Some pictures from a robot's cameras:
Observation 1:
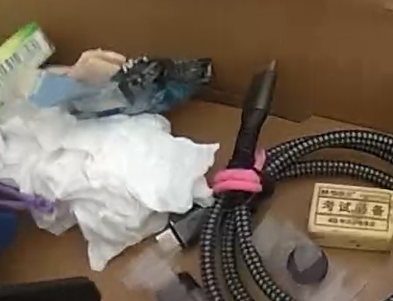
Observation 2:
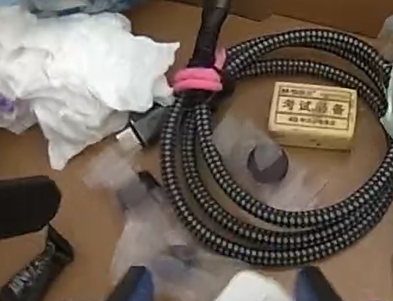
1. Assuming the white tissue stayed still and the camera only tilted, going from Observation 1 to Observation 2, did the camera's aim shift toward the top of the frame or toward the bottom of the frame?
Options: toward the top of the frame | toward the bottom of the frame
toward the bottom of the frame
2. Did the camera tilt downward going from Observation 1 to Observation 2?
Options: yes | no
yes
